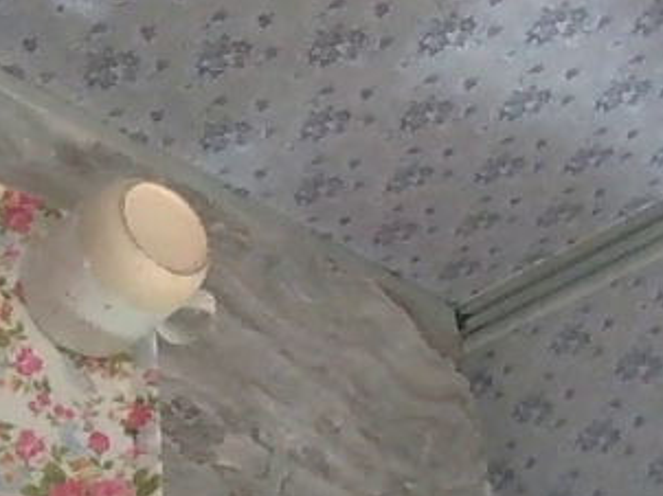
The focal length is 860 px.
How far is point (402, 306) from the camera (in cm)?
92.1
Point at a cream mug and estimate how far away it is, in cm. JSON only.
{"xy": [130, 264], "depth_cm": 50.3}
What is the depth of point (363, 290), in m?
0.866
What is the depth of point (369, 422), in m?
0.782
